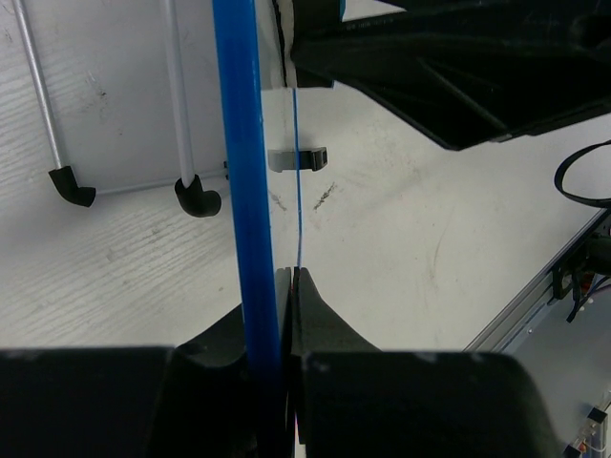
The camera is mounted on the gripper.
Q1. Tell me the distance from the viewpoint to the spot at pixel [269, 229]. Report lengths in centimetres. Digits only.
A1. 6.5

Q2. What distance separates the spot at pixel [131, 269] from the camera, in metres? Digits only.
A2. 0.235

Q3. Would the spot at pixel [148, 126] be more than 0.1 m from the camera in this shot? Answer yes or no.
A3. yes

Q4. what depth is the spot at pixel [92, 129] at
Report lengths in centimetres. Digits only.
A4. 20.7

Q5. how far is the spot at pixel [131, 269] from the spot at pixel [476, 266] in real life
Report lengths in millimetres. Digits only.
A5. 385

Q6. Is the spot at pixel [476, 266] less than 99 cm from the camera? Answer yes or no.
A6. yes

